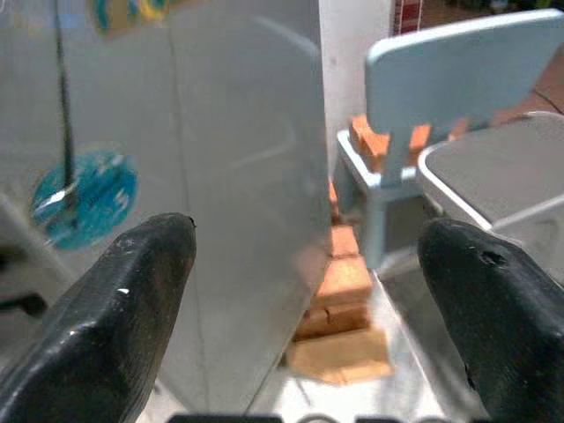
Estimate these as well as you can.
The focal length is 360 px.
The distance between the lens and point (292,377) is 0.85 m.
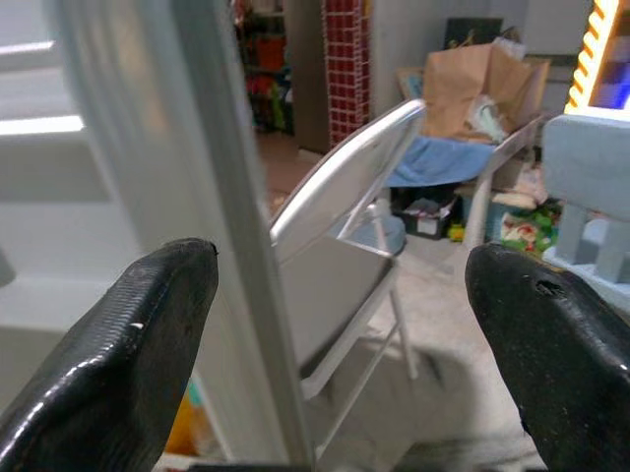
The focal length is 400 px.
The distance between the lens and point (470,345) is 1.13 m.
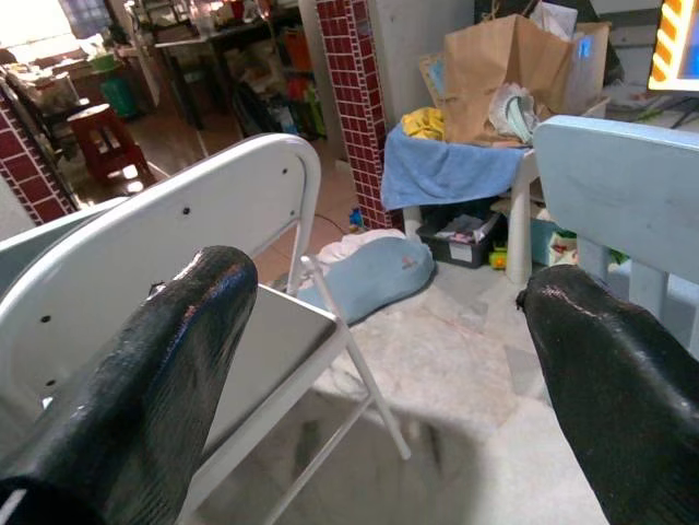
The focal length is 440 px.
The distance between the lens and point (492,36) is 1.14 m.
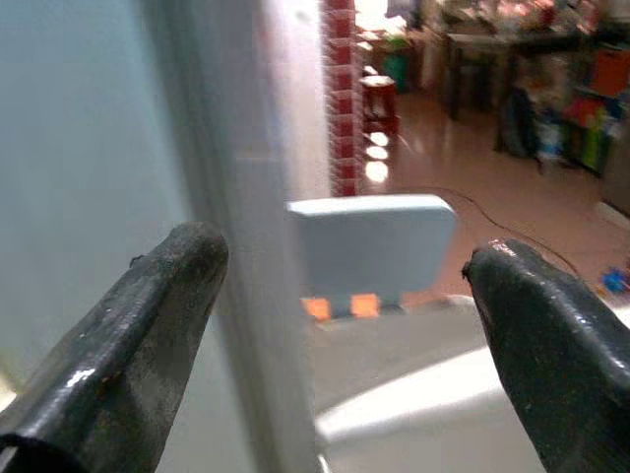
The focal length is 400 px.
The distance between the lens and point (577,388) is 0.06 m.
